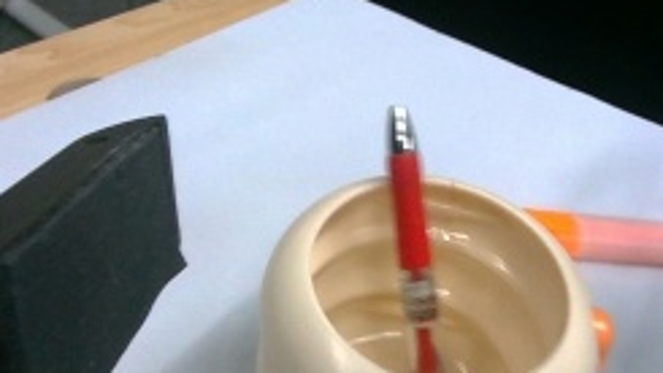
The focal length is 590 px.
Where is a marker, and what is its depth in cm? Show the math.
Location: (604, 239)
Opposite edges: (613, 260), (618, 217)
Size in pixels = √((618 - 613)² + (260 - 217)²) = 43 px
Real size ≈ 2.5 cm
Distance = focal length × real size / size in pixels = 590 × 2.5 / 43 = 34.3 cm
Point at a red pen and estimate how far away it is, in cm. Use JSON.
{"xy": [415, 250], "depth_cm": 19.6}
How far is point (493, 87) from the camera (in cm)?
47.1
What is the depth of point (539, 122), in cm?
44.1
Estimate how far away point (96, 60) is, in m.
0.437
